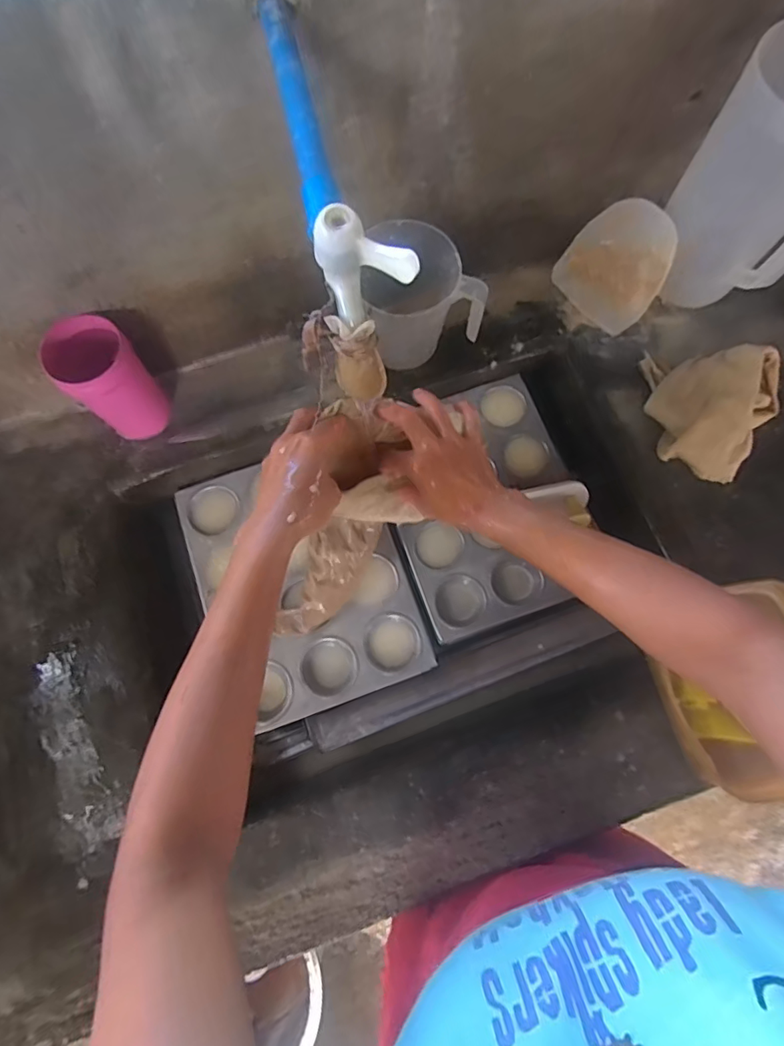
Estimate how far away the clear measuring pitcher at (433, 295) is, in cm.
63.5
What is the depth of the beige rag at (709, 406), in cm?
62.5
